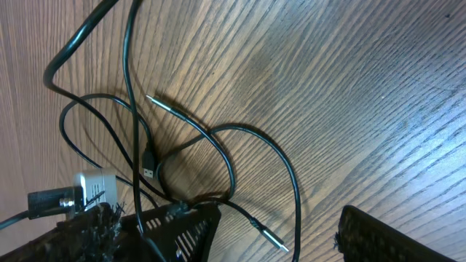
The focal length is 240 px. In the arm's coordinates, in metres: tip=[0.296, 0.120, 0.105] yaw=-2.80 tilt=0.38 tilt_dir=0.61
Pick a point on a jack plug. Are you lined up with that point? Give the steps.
Jack plug: at (266, 234)
Going straight down, the gripper lands at: (283, 106)
Gap right in the image ≈ -0.002 m
Gap up in the image ≈ -0.161 m
Image right, in the arm's axes = (cos(yaw), sin(yaw)) = (cos(-2.80), sin(-2.80)) = (-0.942, -0.335)
Image up, in the arm's axes = (-sin(yaw), cos(yaw)) = (0.335, -0.942)
Move = gap right × image right + gap up × image up = -0.002 × (-0.942, -0.335) + (-0.161) × (0.335, -0.942) = (-0.052, 0.152) m
New position = tip + move = (0.296, 0.120) + (-0.052, 0.152) = (0.244, 0.272) m
Length of the move = √((-0.052)² + 0.152²) = 0.161 m
Lined up (within 0.02 m)? 0.161 ≥ 0.02, so no
